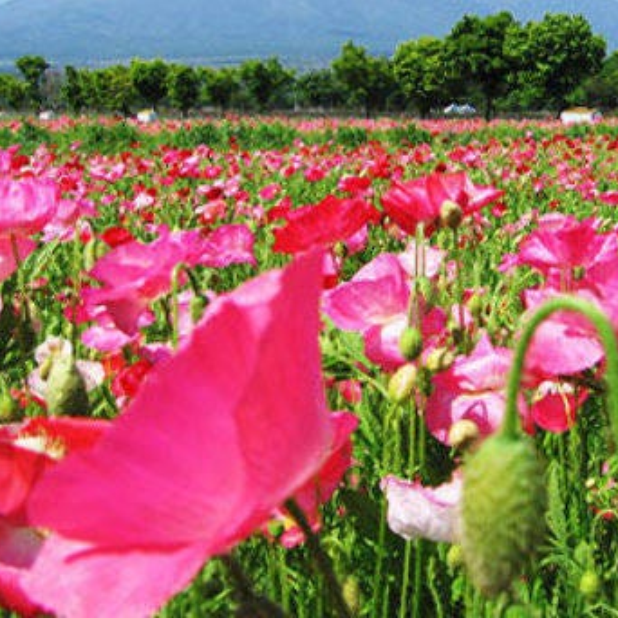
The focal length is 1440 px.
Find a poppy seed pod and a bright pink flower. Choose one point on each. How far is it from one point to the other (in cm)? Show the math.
Poppy seed pod: at (503, 512), depth ≈ 20.0 cm
Bright pink flower: at (192, 456), depth ≈ 19.8 cm
Difference in the image plane ≈ 4.4 cm
Depth difference = 20.0 − 19.8 = 0.2 cm
Straight-line distance = √(difference in the image plane² + depth difference²) = √(4.4² + 0.2²) = 4.4 cm
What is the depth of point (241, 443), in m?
0.198
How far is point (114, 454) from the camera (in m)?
0.198
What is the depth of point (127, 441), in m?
0.198
